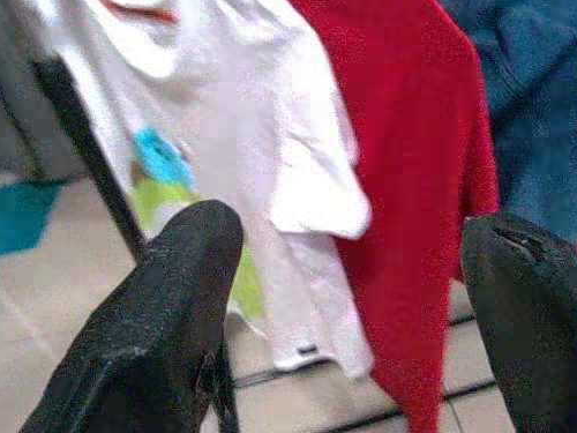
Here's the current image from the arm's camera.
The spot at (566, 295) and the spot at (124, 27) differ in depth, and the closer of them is the spot at (566, 295).
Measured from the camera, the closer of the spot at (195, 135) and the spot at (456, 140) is the spot at (456, 140).
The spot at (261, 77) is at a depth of 0.359 m.
